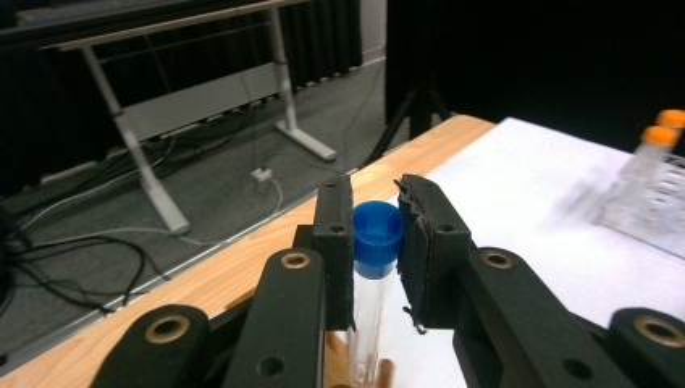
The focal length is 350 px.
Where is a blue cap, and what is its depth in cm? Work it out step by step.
Pixel: (377, 217)
Opposite edges: (377, 201), (379, 276)
Apparent span = √((379 - 377)² + (276 - 201)²) = 75 px
Real span ≈ 2.0 cm
Depth = focal length · real span / apparent span = 350 · 2.0 / 75 = 9.3 cm
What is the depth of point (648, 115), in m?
0.839
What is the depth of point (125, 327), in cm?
36.0
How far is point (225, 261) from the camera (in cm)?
42.2
